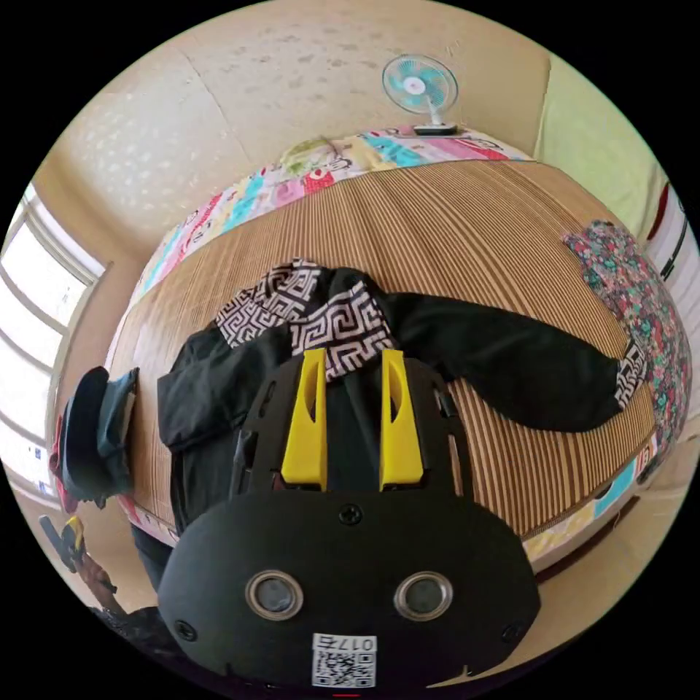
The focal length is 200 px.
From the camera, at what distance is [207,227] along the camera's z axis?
2.264 ft

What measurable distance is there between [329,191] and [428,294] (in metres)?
0.487

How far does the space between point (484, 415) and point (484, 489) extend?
79 mm

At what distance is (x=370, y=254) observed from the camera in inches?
12.57

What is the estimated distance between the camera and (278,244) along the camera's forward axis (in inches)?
16.47

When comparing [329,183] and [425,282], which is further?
[329,183]

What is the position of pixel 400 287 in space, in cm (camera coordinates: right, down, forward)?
(7.8, -10.0, 27.6)

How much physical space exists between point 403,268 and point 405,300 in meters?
0.081

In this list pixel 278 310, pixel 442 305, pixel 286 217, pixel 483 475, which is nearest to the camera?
pixel 483 475

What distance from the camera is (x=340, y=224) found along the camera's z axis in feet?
1.246

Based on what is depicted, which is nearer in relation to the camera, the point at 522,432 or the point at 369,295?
the point at 522,432

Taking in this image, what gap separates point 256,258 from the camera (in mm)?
424

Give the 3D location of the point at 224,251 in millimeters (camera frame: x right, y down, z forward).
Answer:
(-369, -319, 503)

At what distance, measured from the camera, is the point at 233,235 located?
0.536m

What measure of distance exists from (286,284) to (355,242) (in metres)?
0.150

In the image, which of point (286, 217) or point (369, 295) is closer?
point (369, 295)

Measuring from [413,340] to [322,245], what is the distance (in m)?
0.278

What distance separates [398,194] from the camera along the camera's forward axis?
1.236 ft

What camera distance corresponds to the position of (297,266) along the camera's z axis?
0.334 meters

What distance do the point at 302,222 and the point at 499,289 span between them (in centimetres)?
45.0

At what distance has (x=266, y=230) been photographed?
1.555 feet

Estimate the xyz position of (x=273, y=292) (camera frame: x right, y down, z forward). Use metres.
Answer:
(-0.125, -0.111, 0.328)

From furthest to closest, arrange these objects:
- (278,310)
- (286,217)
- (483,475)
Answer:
(286,217)
(278,310)
(483,475)
